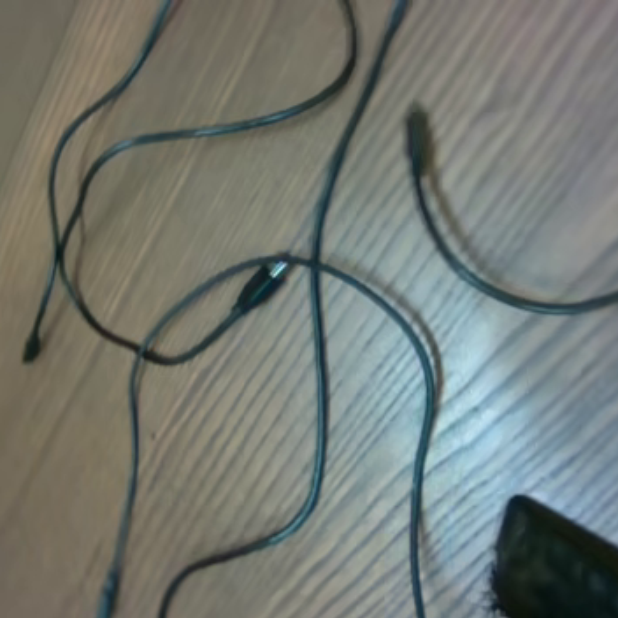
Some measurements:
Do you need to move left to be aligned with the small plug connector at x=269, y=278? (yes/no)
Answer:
no
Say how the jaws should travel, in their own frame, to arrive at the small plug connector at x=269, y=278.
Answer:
1.6 centimeters right, then 5.1 centimeters down, then 24.7 centimeters forward
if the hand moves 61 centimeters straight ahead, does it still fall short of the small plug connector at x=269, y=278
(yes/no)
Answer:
no
